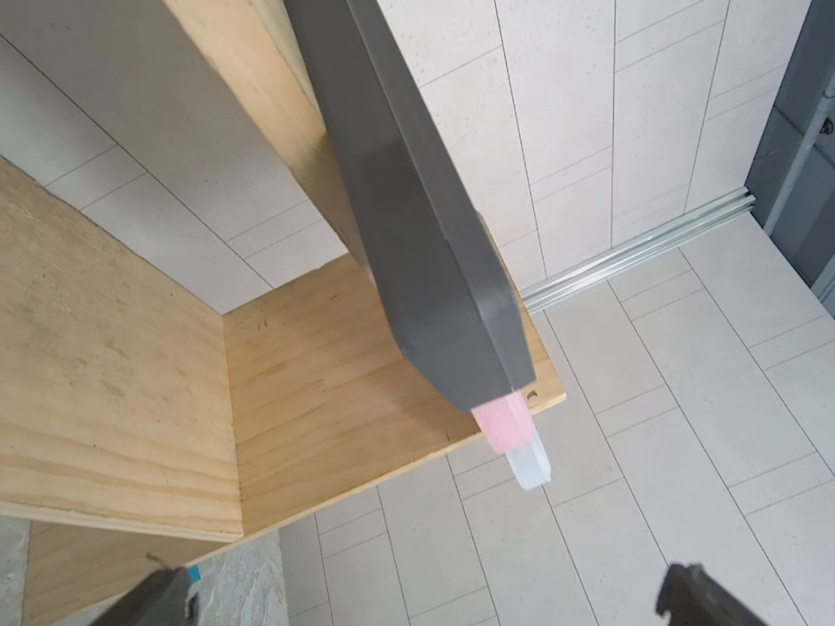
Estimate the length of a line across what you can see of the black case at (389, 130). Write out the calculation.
Real size: about 2.8 cm
Edge pixels: (335, 156), (429, 112)
Size in the image = sqrt((429 - 335)^2 + (156 - 112)^2) = 104 px
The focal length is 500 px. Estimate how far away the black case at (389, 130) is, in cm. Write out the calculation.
Distance from the camera = focal length * real size / size in the image = 500 * 2.8 / 104 = 13.5 cm
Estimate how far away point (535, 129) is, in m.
0.611
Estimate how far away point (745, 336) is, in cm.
78.7
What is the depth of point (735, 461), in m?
0.728
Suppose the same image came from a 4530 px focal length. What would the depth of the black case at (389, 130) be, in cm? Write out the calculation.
Distance from the camera = focal length * real size / size in the image = 4530 * 2.8 / 104 = 122.0 cm
